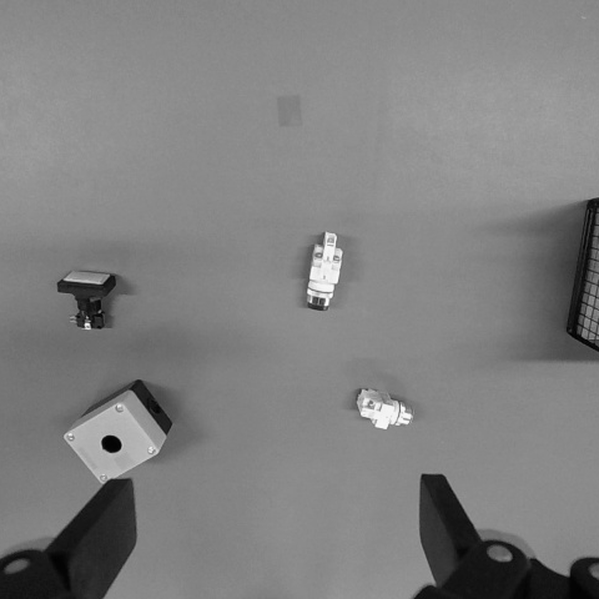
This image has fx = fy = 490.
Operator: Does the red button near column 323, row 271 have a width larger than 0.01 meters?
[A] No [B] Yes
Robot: [B] Yes
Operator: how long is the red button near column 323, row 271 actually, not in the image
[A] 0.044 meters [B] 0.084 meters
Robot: [B] 0.084 meters
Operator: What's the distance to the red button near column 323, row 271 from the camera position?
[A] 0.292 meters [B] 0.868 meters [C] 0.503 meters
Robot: [C] 0.503 meters
